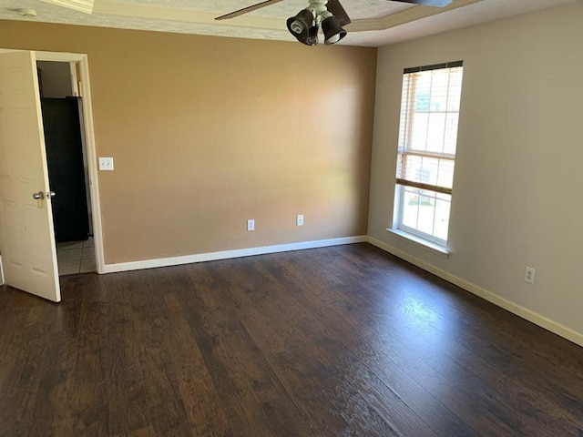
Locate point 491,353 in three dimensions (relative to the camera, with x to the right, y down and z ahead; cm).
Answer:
(135, 92, 293)

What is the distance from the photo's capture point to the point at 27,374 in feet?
8.59

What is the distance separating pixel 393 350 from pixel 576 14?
2.58 m

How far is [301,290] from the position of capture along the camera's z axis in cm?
396

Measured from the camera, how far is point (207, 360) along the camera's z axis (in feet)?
9.22

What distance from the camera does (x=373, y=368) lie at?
2.74m

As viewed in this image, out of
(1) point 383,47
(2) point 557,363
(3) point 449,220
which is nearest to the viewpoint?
(2) point 557,363

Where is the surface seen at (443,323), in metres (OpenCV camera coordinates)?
(1.17, 0.81, 3.35)

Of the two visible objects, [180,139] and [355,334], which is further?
[180,139]

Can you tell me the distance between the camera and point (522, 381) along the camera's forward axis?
2.62 m

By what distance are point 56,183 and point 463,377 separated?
4879 millimetres

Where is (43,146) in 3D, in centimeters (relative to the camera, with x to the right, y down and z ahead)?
(-193, -56, 336)

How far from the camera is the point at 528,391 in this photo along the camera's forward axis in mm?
2521

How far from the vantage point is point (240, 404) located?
239cm

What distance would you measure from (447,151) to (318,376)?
257 cm

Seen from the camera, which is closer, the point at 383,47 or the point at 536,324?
the point at 536,324

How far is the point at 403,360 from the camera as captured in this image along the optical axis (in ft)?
9.32

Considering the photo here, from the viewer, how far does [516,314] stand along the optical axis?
349 centimetres

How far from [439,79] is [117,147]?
3.15 metres

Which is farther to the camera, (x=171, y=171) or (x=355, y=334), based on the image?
(x=171, y=171)

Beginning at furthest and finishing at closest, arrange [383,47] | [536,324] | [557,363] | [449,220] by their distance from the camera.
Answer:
[383,47] > [449,220] > [536,324] > [557,363]

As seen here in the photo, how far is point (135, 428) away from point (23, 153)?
2.45 meters

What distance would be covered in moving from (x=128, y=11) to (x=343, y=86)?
2429mm
